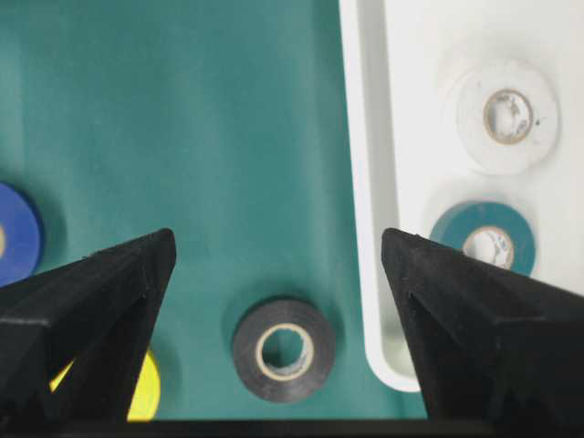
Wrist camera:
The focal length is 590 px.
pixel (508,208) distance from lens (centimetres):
39.4
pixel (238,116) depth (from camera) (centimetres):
37.8
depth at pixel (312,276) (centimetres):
39.2
